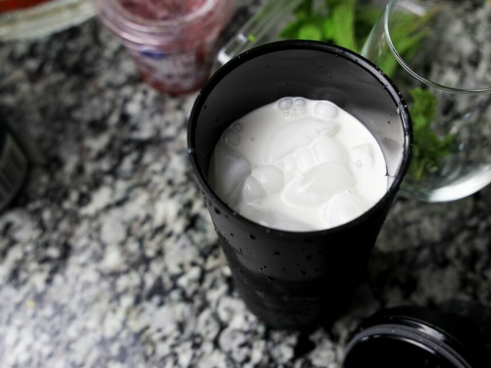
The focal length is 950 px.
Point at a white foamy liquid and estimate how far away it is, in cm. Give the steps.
Position in the image: (298, 166)
Endpoints: (211, 162), (385, 169)
Size in pixels = sqrt((385 - 211)^2 + (169 - 162)^2) = 174 px
Real size ≈ 7.8 cm
Depth = focal length * real size / size in pixels = 950 * 7.8 / 174 = 42.6 cm
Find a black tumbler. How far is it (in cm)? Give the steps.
Position in the image: (297, 256)
Endpoints: (293, 328), (302, 41)
Size in pixels = sqrt((302 - 293)^2 + (328 - 41)^2) = 287 px
Real size ≈ 12.6 cm
Depth = focal length * real size / size in pixels = 950 * 12.6 / 287 = 41.7 cm
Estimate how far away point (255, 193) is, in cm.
41.4
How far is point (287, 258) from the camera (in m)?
0.40
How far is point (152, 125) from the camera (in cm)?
58.3
